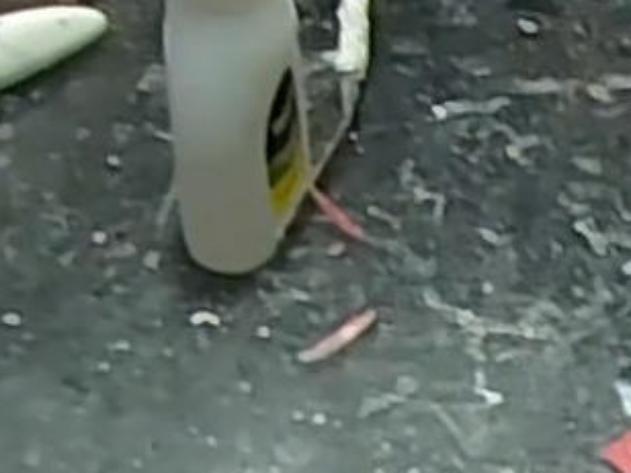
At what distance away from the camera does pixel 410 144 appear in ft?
0.94

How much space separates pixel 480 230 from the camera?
26.8 centimetres

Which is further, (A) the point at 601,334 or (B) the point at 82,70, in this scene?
(B) the point at 82,70

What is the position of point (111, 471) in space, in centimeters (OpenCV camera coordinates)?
(-3.0, 3.5, 23.4)

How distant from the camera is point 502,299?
25.5cm

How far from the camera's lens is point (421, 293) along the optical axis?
0.843 ft

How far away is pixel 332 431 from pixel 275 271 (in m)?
0.04

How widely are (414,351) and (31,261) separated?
6.9 centimetres

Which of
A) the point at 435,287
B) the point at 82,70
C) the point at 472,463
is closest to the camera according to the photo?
the point at 472,463

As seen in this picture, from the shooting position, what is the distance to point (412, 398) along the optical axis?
241mm

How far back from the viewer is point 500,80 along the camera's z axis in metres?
0.30

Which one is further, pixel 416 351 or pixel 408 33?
pixel 408 33

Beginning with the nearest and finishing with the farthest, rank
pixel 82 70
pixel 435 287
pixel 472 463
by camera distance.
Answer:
pixel 472 463, pixel 435 287, pixel 82 70

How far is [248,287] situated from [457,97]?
6.5 cm

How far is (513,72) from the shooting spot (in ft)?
0.99

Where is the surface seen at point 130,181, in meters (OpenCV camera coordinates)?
(-0.034, -0.010, 0.283)

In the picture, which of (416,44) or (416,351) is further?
(416,44)

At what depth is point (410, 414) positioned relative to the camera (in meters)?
0.24

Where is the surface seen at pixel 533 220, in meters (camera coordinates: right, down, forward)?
(0.039, -0.003, 0.269)

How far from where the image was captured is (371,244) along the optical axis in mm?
266

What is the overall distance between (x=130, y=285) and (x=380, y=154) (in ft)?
0.18

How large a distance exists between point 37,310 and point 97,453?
0.109 feet

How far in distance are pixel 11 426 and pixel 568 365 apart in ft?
0.29
